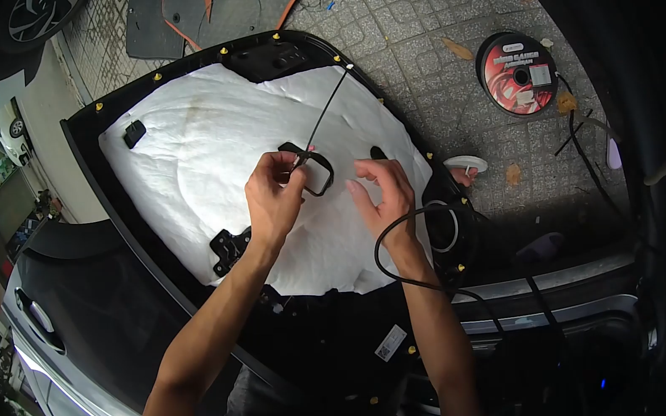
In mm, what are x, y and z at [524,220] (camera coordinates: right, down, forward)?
(701, 42, 752)

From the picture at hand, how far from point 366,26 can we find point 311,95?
29.6cm

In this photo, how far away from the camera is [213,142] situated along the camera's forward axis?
38.6cm

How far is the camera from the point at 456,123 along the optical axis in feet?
2.127

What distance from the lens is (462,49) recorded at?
1.644 feet

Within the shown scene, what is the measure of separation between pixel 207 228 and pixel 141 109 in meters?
0.295

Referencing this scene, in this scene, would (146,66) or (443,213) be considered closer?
(443,213)

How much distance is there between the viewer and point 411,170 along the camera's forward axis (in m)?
0.562

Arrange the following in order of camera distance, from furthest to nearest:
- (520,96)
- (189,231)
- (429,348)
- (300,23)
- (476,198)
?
(476,198) → (300,23) → (520,96) → (189,231) → (429,348)

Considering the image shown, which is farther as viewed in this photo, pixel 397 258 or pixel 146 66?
pixel 146 66

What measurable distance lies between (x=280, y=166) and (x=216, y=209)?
12.8cm

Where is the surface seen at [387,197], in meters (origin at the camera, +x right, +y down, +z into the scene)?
(0.067, -0.012, 0.309)

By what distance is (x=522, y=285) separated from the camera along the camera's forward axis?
560 millimetres

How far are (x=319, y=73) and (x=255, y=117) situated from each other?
0.641 ft

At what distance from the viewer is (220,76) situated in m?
0.431

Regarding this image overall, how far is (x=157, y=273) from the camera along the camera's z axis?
0.314 metres

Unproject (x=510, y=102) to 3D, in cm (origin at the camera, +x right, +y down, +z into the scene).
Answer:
(42.0, -25.1, 46.7)

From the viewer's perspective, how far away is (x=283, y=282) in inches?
14.78

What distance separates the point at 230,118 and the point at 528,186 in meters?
0.862

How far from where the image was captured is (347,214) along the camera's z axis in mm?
414

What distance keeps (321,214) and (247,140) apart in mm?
173

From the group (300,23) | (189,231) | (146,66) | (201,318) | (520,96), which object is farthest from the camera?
(146,66)

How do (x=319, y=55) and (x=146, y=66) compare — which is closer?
(x=319, y=55)
